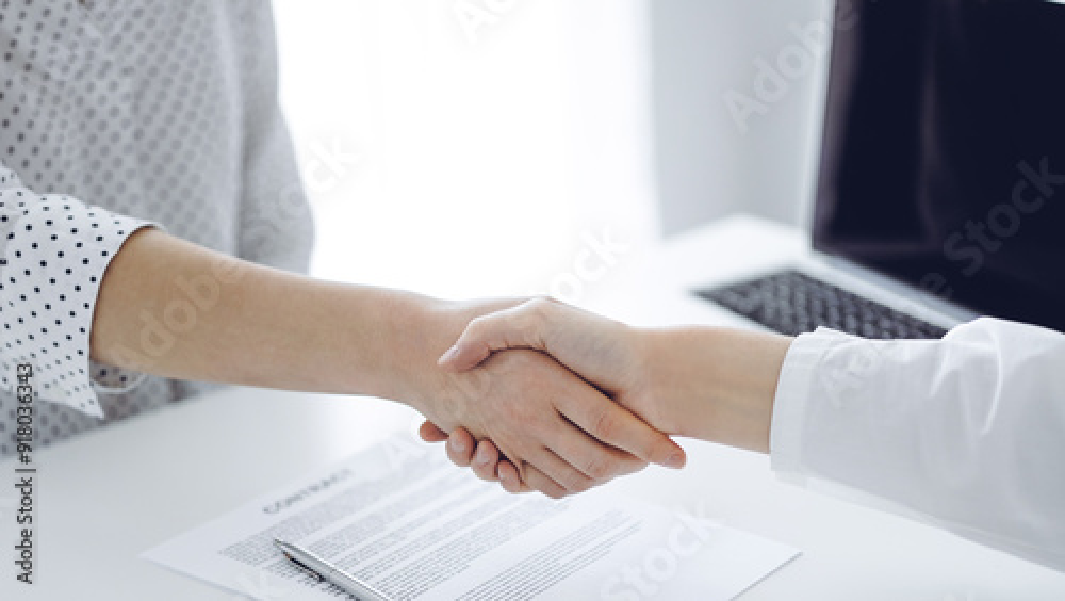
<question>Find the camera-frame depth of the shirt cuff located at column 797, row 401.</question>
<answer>1145 millimetres</answer>
